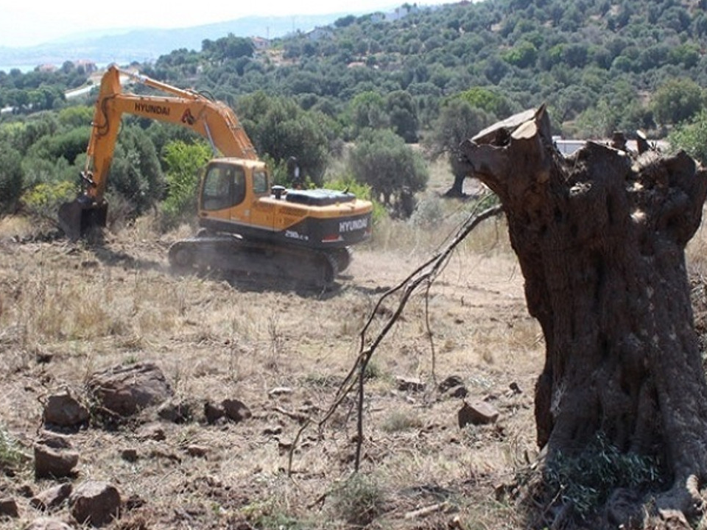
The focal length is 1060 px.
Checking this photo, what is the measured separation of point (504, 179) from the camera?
5564 millimetres

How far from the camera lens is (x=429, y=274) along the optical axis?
601 cm

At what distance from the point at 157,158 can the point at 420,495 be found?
18908 millimetres

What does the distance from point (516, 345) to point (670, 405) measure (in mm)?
6135

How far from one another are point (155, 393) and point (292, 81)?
66458mm

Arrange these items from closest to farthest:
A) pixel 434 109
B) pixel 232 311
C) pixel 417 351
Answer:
pixel 417 351
pixel 232 311
pixel 434 109

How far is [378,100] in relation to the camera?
5299cm

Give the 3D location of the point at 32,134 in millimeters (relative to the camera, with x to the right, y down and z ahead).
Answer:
(-9070, -3698, 29675)

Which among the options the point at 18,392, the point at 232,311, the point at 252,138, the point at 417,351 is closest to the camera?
the point at 18,392

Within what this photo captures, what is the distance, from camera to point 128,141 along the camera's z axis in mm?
23709

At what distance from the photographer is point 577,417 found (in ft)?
19.1

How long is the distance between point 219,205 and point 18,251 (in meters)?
3.86

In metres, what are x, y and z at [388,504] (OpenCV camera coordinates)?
(0.20, 1.37, 6.03)

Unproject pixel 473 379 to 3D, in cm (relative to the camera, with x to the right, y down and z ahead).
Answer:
(116, 111, 1026)

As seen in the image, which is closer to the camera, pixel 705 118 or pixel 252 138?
pixel 252 138

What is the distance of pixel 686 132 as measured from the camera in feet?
108

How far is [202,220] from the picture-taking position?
16408 millimetres

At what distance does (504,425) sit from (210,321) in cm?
531

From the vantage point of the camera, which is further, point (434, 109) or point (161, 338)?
point (434, 109)

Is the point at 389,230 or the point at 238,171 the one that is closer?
the point at 238,171

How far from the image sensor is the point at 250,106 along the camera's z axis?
27.4 meters

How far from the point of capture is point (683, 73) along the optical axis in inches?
2575

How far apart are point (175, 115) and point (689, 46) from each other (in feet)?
199
